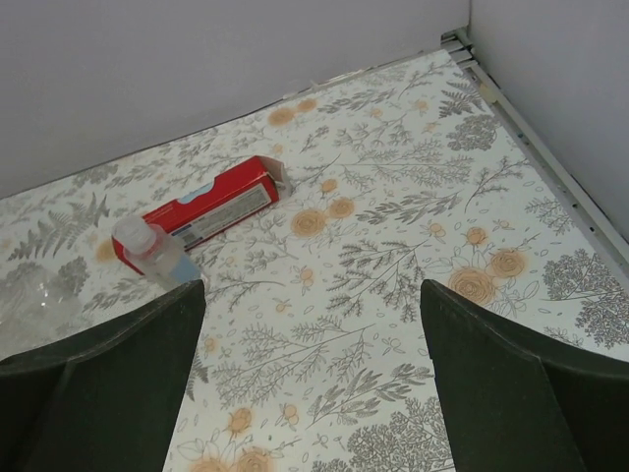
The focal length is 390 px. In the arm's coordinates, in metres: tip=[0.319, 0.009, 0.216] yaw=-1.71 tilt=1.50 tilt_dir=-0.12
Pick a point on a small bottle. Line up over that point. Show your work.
Small bottle: pixel (151, 250)
Where the gripper would land: (378, 407)
Error right in the picture ≈ -0.176 m
Error up in the picture ≈ 0.119 m
Picture right, in the arm's axes = (cos(yaw), sin(yaw)) = (cos(-1.71), sin(-1.71)) = (-0.139, -0.990)
Picture up, in the arm's axes = (-sin(yaw), cos(yaw)) = (0.990, -0.139)
Move = error right * picture right + error up * picture up = -0.176 * (-0.139, -0.990) + 0.119 * (0.990, -0.139) = (0.142, 0.158) m
Goal = tip + move = (0.319, 0.009) + (0.142, 0.158) = (0.461, 0.167) m
Length of the move = sqrt(0.142^2 + 0.158^2) = 0.212 m
Lined up before moving (within 0.02 m)? 0.212 >= 0.02, so no
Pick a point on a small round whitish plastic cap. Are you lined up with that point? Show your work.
Small round whitish plastic cap: pixel (132, 231)
Where the gripper would land: (378, 407)
Error right in the picture ≈ -0.184 m
Error up in the picture ≈ 0.126 m
Picture right, in the arm's axes = (cos(yaw), sin(yaw)) = (cos(-1.71), sin(-1.71)) = (-0.139, -0.990)
Picture up, in the arm's axes = (-sin(yaw), cos(yaw)) = (0.990, -0.139)
Move = error right * picture right + error up * picture up = -0.184 * (-0.139, -0.990) + 0.126 * (0.990, -0.139) = (0.150, 0.165) m
Goal = tip + move = (0.319, 0.009) + (0.150, 0.165) = (0.469, 0.174) m
Length of the move = sqrt(0.150^2 + 0.165^2) = 0.223 m
Lined up (within 0.02 m)? 0.223 >= 0.02, so no
